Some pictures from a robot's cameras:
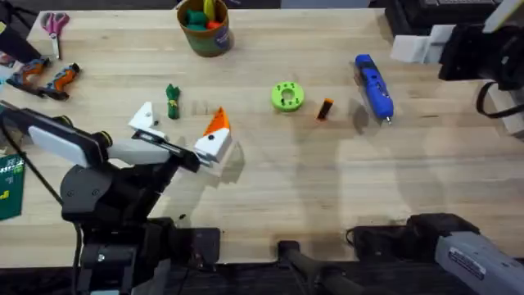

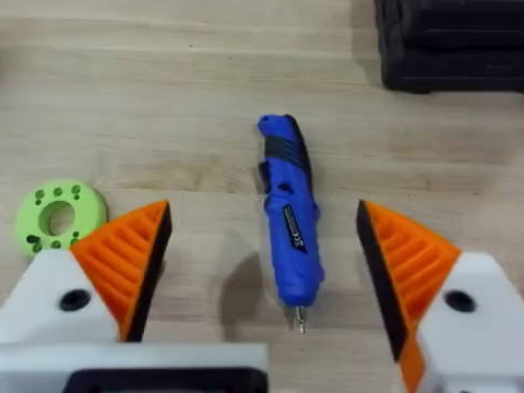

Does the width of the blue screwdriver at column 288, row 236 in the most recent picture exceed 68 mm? No.
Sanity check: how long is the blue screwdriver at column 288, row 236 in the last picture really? About 211 mm.
